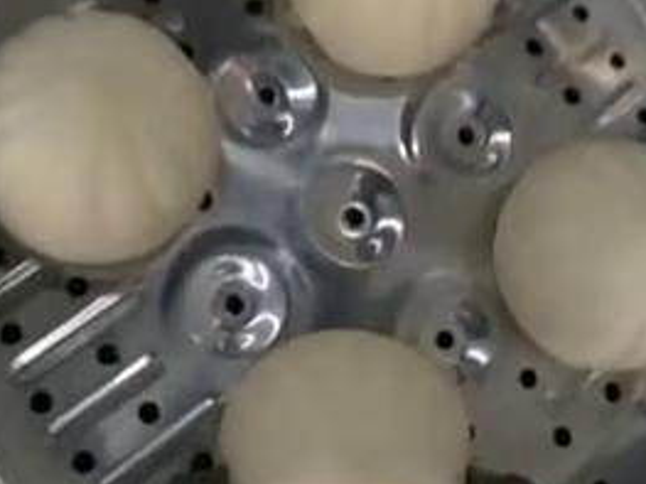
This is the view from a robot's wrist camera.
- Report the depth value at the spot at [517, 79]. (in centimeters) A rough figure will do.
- 29 cm
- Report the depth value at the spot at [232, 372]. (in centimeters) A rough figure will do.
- 26 cm
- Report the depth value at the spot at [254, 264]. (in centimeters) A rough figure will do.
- 26 cm
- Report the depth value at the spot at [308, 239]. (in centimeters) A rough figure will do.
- 27 cm
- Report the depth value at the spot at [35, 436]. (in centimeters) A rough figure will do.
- 24 cm
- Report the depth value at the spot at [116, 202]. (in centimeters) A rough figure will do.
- 22 cm
